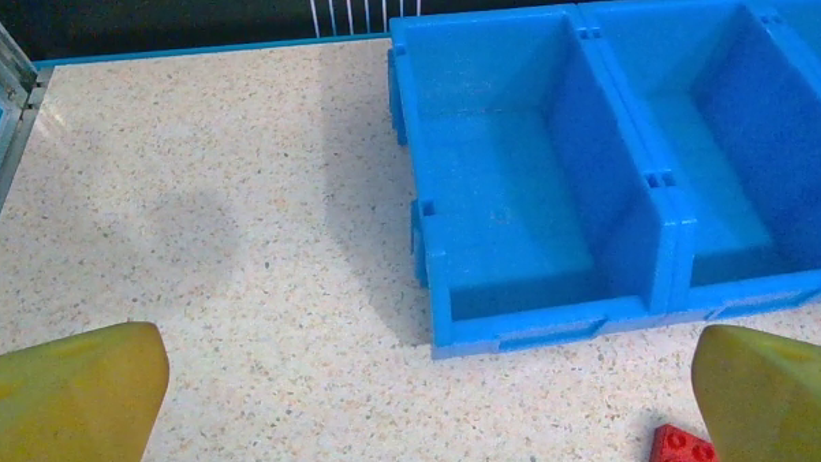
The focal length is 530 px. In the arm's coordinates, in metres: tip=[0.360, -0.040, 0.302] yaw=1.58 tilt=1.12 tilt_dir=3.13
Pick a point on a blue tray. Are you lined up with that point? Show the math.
Blue tray: pixel (633, 164)
Spot straight below the gripper: below the image
Error right in the image ≈ 0.138 m
Error up in the image ≈ 0.176 m
Image right, in the arm's axes = (cos(yaw), sin(yaw)) = (cos(1.58), sin(1.58)) = (-0.009, 1.000)
Image up, in the arm's axes = (-sin(yaw), cos(yaw)) = (-1.000, -0.009)
Move = error right * image right + error up * image up = 0.138 * (-0.009, 1.000) + 0.176 * (-1.000, -0.009) = (-0.177, 0.136) m
Goal = tip + move = (0.360, -0.040) + (-0.177, 0.136) = (0.183, 0.096) m
Length of the move = sqrt((-0.177)^2 + 0.136^2) = 0.223 m
Lined up (within 0.02 m)? 0.223 >= 0.02, so no
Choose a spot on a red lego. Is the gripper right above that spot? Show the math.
Red lego: pixel (682, 458)
Spot straight below the gripper: below the image
Error right in the image ≈ 0.168 m
Error up in the image ≈ 0.022 m
Image right, in the arm's axes = (cos(yaw), sin(yaw)) = (cos(1.58), sin(1.58)) = (-0.009, 1.000)
Image up, in the arm's axes = (-sin(yaw), cos(yaw)) = (-1.000, -0.009)
Move = error right * image right + error up * image up = 0.168 * (-0.009, 1.000) + 0.022 * (-1.000, -0.009) = (-0.024, 0.168) m
Goal = tip + move = (0.360, -0.040) + (-0.024, 0.168) = (0.336, 0.128) m
Length of the move = sqrt((-0.024)^2 + 0.168^2) = 0.170 m
Lined up (within 0.02 m)? 0.170 >= 0.02, so no
